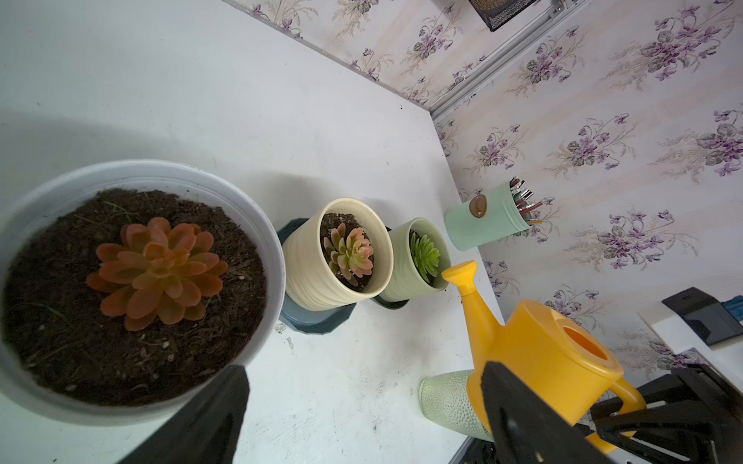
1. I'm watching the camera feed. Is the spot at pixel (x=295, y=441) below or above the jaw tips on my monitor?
below
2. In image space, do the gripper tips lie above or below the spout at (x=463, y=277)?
below
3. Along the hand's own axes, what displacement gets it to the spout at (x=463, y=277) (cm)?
11.1 right, 9.4 down and 18.1 forward
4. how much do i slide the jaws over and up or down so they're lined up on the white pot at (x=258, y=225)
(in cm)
8.0 left and 0.4 up
